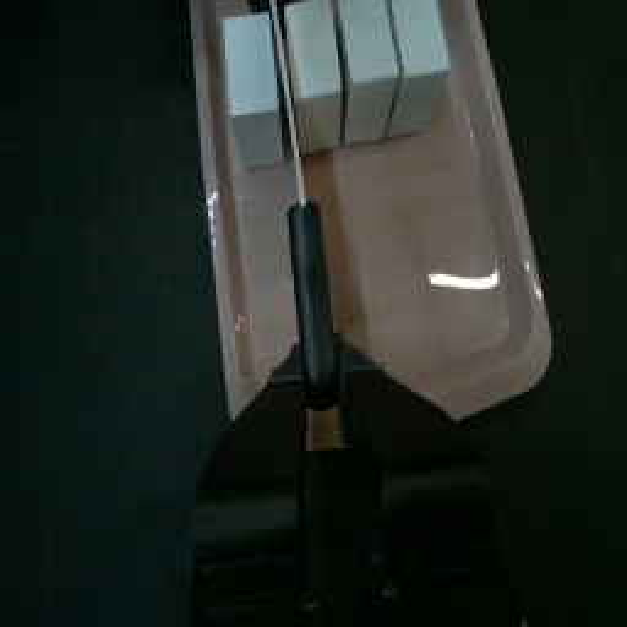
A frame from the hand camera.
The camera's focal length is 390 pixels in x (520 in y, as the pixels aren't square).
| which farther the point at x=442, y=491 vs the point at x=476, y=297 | The point at x=476, y=297. |
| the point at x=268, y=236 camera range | 0.188 metres. |
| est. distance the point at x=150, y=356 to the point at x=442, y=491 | 0.150 metres. |
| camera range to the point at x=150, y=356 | 0.182 metres. |
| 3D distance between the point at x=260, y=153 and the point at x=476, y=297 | 0.115 metres. |
